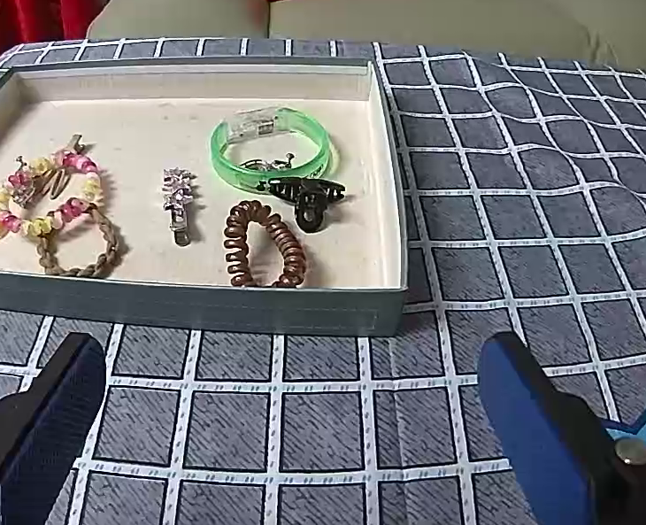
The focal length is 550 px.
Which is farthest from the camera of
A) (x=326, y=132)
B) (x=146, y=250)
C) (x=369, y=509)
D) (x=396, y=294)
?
(x=326, y=132)

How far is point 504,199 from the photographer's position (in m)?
0.33

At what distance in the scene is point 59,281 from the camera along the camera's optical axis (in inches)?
9.10

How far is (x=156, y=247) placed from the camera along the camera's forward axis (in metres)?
0.29

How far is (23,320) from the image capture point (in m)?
0.25

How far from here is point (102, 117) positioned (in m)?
0.37

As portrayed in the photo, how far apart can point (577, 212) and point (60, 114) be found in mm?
378

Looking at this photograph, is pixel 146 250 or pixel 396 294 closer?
pixel 396 294

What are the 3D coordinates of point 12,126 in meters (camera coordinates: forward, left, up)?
(0.363, 0.240, 0.100)

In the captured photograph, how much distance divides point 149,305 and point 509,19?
2.329ft

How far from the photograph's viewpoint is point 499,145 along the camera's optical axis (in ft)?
1.20

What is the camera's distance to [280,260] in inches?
11.22

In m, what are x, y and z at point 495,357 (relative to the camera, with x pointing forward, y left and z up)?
(0.109, -0.036, -0.020)

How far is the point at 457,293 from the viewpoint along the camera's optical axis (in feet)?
0.91

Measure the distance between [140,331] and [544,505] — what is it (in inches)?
8.43

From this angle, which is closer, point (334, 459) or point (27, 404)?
point (27, 404)

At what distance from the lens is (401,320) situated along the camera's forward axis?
25.0 centimetres

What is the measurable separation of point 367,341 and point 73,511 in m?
0.15

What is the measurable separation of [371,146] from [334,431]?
0.654 ft

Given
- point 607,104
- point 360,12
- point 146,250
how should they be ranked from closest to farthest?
point 146,250, point 607,104, point 360,12

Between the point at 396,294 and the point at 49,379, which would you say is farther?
the point at 396,294

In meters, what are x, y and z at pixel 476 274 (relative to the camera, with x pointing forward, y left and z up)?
(0.284, -0.082, -0.008)

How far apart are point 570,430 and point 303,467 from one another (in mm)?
151
